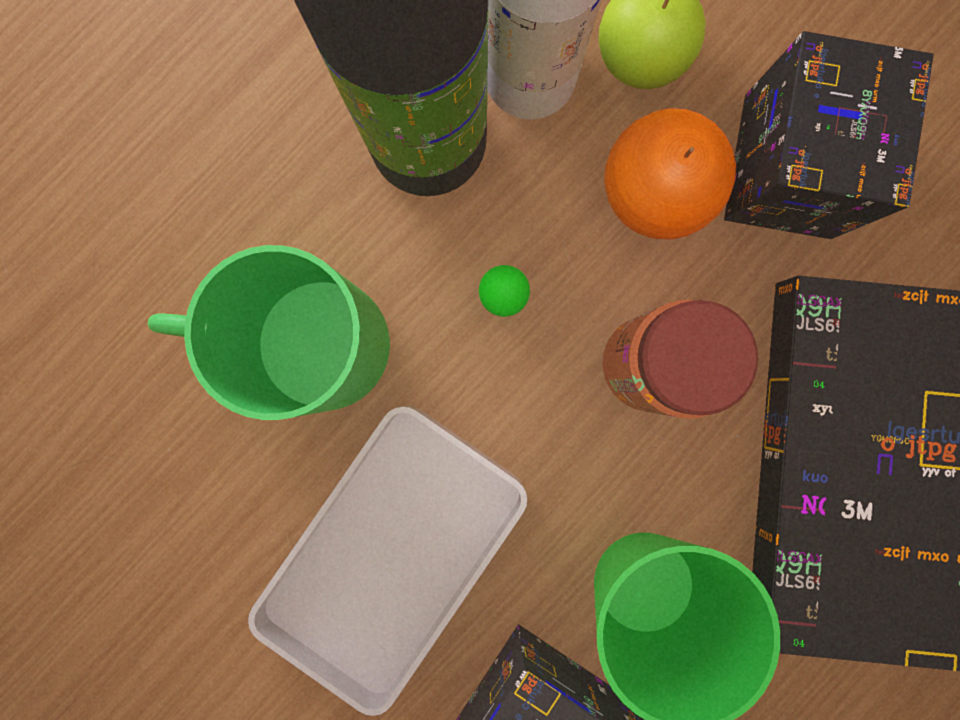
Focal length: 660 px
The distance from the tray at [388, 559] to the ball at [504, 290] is 183 mm.
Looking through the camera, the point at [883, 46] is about 347 mm away.
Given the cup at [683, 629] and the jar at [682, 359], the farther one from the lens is the cup.
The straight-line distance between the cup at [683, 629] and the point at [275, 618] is 251 mm.
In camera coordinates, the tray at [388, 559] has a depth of 416 mm.
